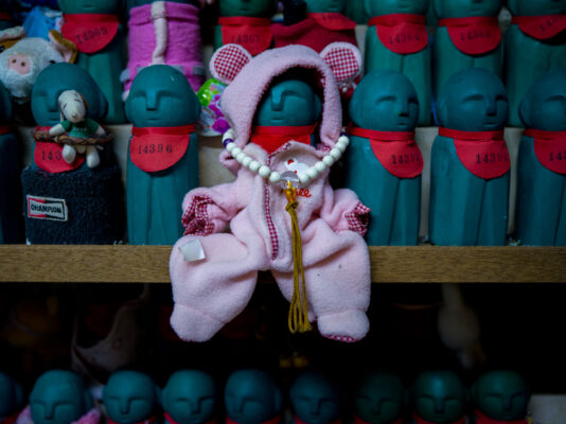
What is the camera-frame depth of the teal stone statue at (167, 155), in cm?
63.2
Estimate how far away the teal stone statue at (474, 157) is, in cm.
62.9
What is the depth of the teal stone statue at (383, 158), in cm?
62.8
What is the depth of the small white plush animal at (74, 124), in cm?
61.1
